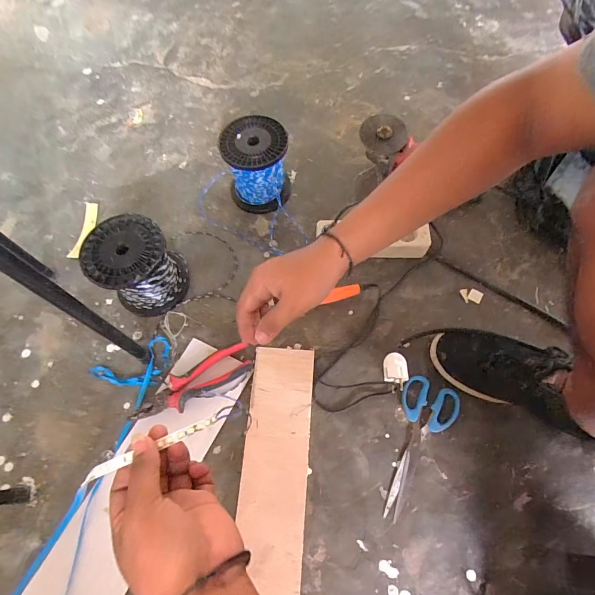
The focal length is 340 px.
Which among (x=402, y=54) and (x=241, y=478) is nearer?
(x=241, y=478)

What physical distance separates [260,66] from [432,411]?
2.935 ft

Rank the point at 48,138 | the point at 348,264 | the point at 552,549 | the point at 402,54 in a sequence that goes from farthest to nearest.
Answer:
1. the point at 402,54
2. the point at 48,138
3. the point at 552,549
4. the point at 348,264

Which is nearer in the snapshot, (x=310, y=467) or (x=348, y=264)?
(x=348, y=264)

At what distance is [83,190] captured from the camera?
730mm

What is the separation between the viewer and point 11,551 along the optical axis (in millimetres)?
463

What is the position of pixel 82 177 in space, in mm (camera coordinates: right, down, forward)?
(-462, -258, 744)

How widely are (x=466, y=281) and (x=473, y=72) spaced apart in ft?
1.930

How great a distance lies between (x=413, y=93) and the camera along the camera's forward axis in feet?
2.745

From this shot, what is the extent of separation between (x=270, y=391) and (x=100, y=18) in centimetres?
117.3

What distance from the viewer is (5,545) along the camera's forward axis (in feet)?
1.526

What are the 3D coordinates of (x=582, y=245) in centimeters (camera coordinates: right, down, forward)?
(21.8, -3.9, 26.7)

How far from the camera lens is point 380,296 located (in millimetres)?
606

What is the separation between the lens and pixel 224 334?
1.932 feet

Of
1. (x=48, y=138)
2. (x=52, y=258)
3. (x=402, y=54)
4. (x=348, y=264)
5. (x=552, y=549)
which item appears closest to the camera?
(x=348, y=264)

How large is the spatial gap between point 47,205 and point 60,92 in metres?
0.354

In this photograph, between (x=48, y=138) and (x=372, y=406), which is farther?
(x=48, y=138)

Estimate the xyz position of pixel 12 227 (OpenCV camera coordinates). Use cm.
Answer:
(-58.2, -14.1, 69.9)

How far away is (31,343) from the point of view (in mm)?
588

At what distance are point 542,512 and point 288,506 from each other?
35.4 centimetres

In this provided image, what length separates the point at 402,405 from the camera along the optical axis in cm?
52.9

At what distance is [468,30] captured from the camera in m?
0.951

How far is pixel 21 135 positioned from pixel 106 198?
0.303 meters
